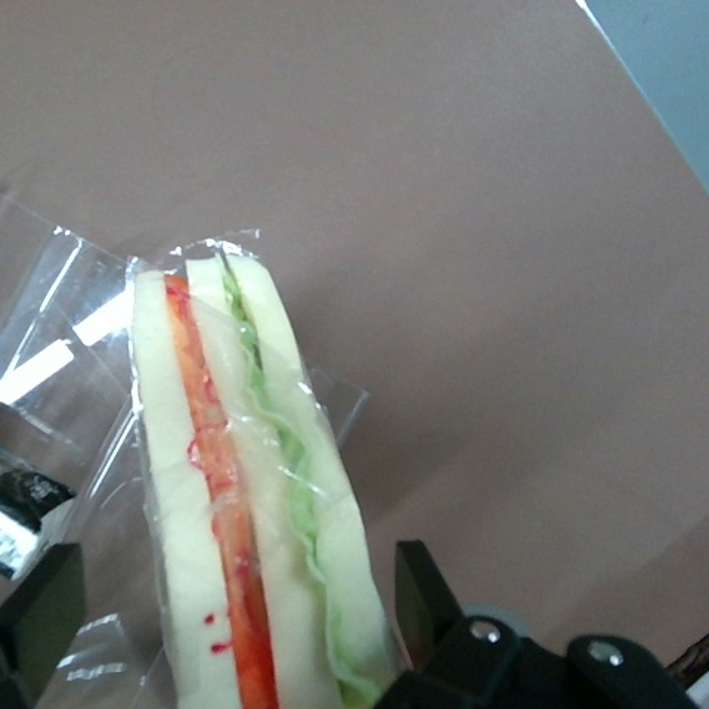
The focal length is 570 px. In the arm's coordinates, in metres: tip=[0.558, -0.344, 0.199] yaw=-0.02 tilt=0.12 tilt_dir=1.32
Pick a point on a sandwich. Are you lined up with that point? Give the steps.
Sandwich: at (275, 621)
Where the gripper would land: (244, 550)
Offset right in the image ≈ 0.008 m
Offset up in the image ≈ -0.006 m
Image right, in the arm's axes = (cos(yaw), sin(yaw)) = (cos(-0.02), sin(-0.02)) = (1.000, -0.020)
Image up, in the arm's axes = (-sin(yaw), cos(yaw)) = (0.020, 1.000)
Move = offset right · image right + offset up · image up = 0.008 · (1.000, -0.020) + (-0.006) · (0.020, 1.000) = (0.008, -0.006) m
Target = tip + move = (0.558, -0.344) + (0.008, -0.006) = (0.566, -0.350) m
Distance to move = √(0.008² + (-0.006)²) = 0.010 m
Lined up (within 0.02 m)? 0.010 < 0.02, so yes
